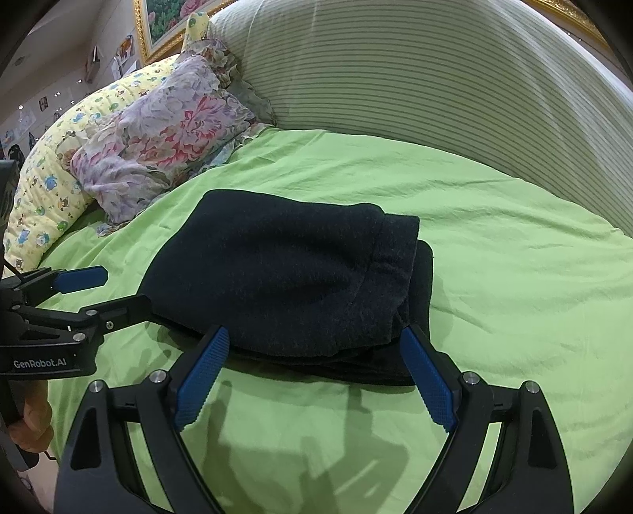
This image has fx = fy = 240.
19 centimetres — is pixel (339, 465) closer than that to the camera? yes
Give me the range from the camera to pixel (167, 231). Approximately 29.6 centimetres.
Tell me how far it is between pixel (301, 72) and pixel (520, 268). I'd say 44.3 centimetres.
